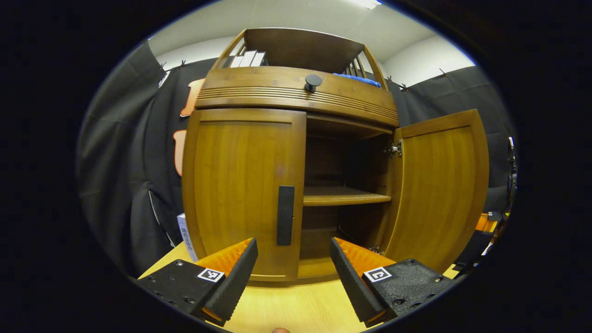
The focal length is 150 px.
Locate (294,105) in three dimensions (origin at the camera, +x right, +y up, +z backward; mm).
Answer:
(-1, 160, -303)

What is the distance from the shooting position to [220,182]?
28.2 cm

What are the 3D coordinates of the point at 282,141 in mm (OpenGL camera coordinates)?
(-26, 65, -304)

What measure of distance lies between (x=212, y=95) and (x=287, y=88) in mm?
182

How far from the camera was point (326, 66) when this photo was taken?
0.657 metres

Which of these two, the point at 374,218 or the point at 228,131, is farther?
the point at 374,218

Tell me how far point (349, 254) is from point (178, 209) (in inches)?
37.96

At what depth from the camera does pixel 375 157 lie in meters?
0.454

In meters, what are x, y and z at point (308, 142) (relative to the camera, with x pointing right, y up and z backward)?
(0.062, 0.137, -0.656)

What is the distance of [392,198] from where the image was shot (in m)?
0.353

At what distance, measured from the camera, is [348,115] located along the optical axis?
329mm

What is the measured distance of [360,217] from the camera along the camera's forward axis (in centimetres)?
53.3

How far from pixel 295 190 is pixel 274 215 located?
0.078 metres

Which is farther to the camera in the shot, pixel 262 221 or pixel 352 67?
pixel 352 67

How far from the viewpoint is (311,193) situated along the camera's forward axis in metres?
0.425

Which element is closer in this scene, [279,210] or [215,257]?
[215,257]

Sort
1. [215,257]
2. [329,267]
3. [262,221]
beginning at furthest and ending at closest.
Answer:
[329,267], [262,221], [215,257]

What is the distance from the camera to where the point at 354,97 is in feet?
1.074

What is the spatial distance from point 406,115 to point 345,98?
3.201ft

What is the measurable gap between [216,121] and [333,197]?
35.1cm

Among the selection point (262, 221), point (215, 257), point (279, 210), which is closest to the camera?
point (215, 257)

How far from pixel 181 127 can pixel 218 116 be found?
23.54 inches

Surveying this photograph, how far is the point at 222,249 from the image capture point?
282 millimetres
